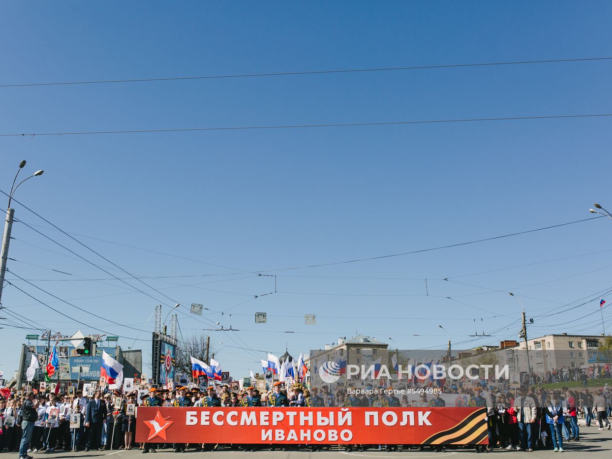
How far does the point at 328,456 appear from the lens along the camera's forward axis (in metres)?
14.5

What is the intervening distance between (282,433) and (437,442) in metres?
4.73

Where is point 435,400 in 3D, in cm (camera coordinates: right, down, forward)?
(422, 560, 1694)

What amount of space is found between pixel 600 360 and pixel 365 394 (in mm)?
12814

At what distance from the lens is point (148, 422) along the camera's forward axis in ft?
53.7

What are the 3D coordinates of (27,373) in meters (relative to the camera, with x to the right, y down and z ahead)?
(-18.81, 9.74, 35.21)

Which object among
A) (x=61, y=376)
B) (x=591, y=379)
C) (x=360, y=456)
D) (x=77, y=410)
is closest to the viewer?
(x=360, y=456)

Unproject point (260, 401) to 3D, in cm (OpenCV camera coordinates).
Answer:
(-158, 591, 1789)

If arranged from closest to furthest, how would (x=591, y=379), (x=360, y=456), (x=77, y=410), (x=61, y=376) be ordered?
(x=360, y=456)
(x=77, y=410)
(x=591, y=379)
(x=61, y=376)

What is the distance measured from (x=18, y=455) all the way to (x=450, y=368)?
14030 mm

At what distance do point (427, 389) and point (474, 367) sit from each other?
1717 mm

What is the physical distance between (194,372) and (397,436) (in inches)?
803

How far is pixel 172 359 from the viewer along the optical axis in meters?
45.7

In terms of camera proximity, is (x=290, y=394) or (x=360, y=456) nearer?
(x=360, y=456)

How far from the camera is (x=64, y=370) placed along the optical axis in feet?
218

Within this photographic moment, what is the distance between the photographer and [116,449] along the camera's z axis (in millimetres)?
17298

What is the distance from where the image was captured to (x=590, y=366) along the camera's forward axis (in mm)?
23058

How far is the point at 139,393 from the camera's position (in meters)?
19.7

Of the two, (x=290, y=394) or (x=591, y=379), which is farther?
(x=591, y=379)

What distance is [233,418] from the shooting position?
16.1 m

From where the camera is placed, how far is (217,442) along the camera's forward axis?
15989 mm

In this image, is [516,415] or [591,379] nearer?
[516,415]

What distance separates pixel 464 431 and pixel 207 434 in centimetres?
785
